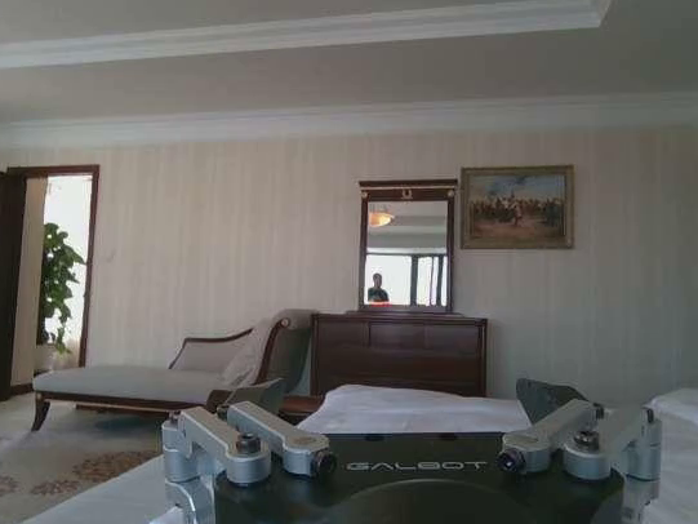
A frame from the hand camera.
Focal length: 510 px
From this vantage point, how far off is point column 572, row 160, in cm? 358.7 cm
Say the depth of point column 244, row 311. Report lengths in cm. 402.8 cm
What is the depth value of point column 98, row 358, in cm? 425.8 cm
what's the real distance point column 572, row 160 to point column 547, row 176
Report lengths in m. 0.205 m
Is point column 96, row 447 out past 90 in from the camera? Yes
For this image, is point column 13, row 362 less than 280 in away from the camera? Yes
